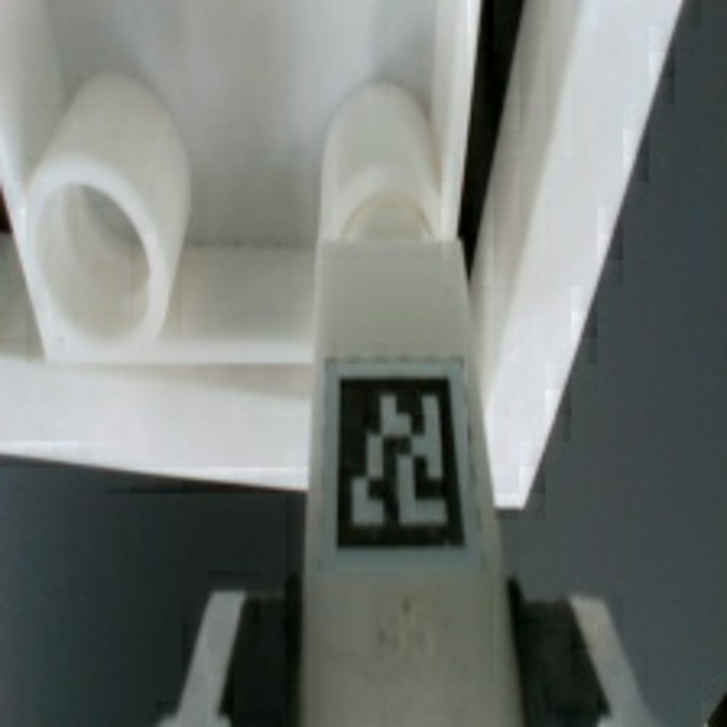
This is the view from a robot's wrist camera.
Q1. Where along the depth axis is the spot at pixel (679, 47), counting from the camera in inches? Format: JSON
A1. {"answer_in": 5.6}

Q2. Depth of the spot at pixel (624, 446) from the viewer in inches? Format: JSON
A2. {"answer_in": 7.7}

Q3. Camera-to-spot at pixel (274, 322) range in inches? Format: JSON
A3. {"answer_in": 6.0}

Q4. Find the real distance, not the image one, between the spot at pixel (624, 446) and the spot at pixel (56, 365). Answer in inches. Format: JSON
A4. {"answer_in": 7.6}

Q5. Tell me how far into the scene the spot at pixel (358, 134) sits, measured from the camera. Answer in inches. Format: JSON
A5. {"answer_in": 5.5}

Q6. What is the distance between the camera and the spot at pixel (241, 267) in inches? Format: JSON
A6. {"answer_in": 6.2}

